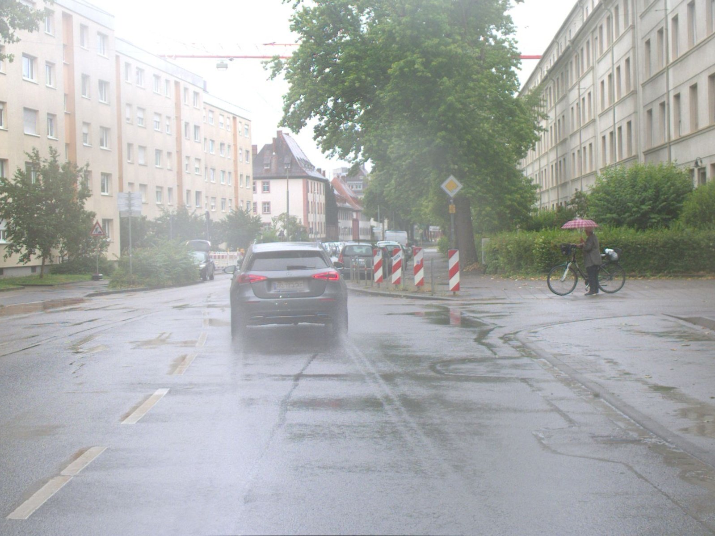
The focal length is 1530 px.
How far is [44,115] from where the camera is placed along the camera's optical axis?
78.8m

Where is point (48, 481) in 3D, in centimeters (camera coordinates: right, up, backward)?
(-196, -135, -970)

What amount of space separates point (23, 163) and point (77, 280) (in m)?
8.51

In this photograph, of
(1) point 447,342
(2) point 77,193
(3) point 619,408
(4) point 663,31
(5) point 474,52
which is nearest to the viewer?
(3) point 619,408

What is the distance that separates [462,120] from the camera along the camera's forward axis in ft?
204

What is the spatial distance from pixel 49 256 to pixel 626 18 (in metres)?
31.9

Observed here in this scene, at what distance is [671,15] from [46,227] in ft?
95.4

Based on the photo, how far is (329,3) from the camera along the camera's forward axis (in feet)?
211

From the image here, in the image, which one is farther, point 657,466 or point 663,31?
point 663,31

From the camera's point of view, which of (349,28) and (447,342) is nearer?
(447,342)

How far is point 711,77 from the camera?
5443 centimetres

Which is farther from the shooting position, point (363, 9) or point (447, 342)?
point (363, 9)

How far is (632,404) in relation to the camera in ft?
47.9

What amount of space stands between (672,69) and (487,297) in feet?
98.4

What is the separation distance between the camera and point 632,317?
25923mm

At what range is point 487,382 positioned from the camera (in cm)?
3723

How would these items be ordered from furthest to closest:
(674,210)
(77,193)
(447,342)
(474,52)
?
(77,193) → (474,52) → (674,210) → (447,342)

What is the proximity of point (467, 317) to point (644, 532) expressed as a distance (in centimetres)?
2917

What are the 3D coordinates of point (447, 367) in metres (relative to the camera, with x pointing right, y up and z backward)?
(2.37, -2.59, -40.15)

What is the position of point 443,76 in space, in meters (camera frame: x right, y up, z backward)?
(3.53, 7.80, -62.78)

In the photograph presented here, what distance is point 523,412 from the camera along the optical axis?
1461 inches

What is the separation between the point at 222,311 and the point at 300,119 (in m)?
46.2

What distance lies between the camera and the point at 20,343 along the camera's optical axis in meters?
24.2
